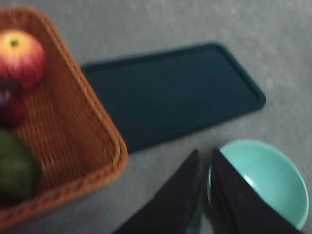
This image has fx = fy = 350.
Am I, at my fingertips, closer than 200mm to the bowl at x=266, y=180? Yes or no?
No
